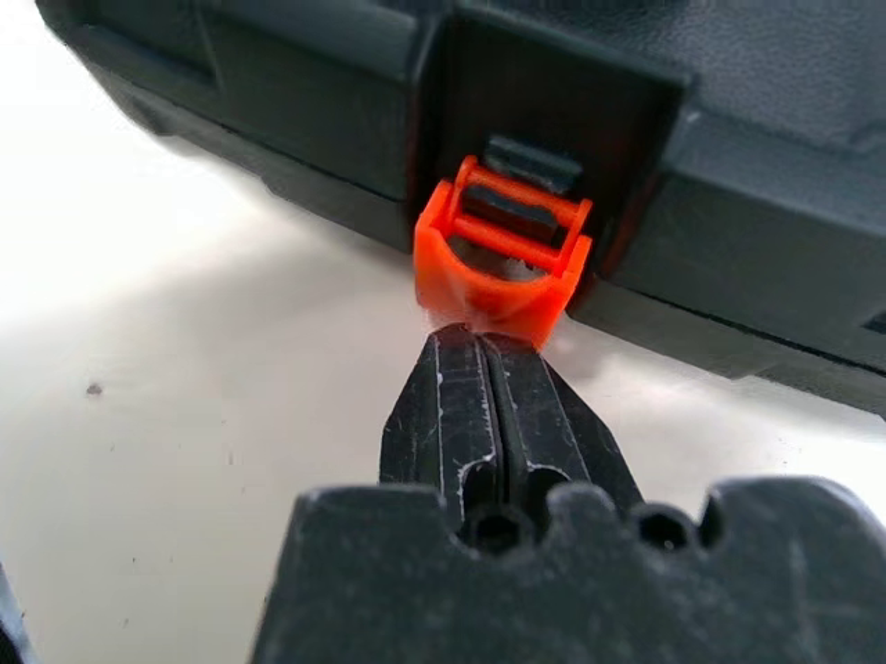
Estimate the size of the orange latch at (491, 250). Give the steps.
Actual size ~ 2.6 cm
Opposite edges: (419, 223), (576, 283)
Size in the image = sqrt((576 - 419)**2 + (283 - 223)**2) = 168 px
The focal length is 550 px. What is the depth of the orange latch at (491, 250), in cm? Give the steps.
Depth = focal length * actual size / size in the image = 550 * 2.6 / 168 = 8.5 cm
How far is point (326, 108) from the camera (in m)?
0.080
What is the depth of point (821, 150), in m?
0.064
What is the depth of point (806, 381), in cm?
9.8
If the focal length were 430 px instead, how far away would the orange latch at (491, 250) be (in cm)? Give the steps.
Depth = focal length * actual size / size in the image = 430 * 2.6 / 168 = 6.7 cm
